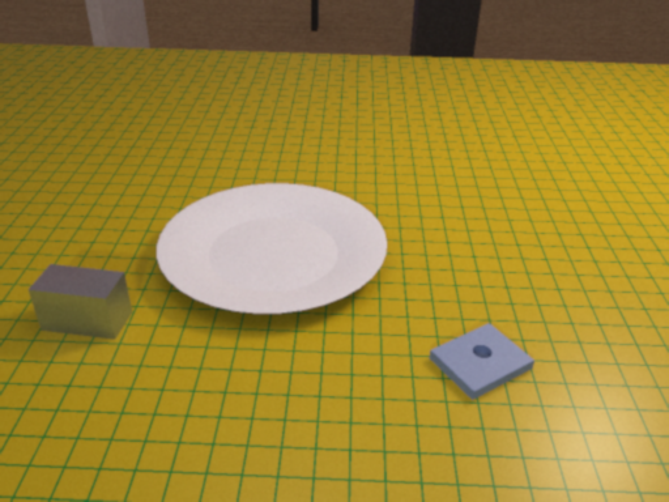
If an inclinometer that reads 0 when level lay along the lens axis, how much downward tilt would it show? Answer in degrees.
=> 35 deg
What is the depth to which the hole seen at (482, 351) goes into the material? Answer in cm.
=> 0.8 centimeters
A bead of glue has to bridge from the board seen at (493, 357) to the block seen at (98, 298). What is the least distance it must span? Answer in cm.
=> 25.9 centimeters
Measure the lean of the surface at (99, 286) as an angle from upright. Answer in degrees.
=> 90 deg
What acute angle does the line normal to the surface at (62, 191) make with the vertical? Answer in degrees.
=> 0 deg
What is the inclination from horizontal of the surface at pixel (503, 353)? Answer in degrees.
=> 0 deg
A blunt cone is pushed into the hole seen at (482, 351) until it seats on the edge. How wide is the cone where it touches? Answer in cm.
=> 1.6 centimeters
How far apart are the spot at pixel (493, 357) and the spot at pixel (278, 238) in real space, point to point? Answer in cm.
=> 25.1 centimeters
